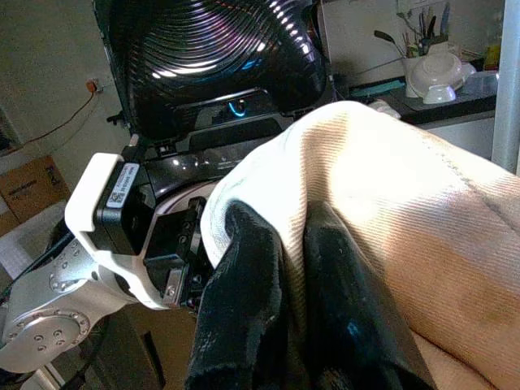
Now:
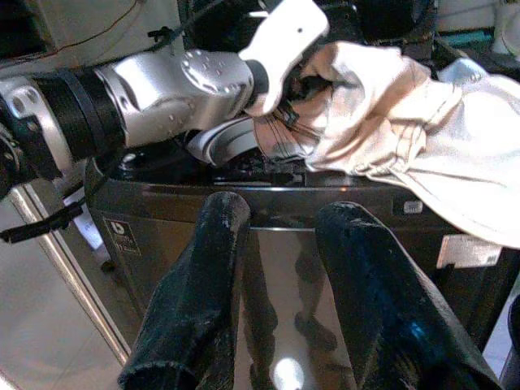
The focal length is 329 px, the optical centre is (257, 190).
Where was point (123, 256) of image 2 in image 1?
hidden
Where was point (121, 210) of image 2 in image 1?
hidden
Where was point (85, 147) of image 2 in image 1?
moved
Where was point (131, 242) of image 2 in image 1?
hidden
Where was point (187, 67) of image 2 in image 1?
moved
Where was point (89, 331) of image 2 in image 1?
out of view
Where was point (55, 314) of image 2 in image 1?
out of view
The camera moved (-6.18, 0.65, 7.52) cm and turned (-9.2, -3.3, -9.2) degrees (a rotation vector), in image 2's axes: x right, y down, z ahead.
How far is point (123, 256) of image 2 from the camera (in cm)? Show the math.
Match in image 1: hidden, so can't triangulate
Depth by eye: about 49.3 cm
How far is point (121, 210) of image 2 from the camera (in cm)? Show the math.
Match in image 1: hidden, so can't triangulate
Depth by eye: about 42.9 cm
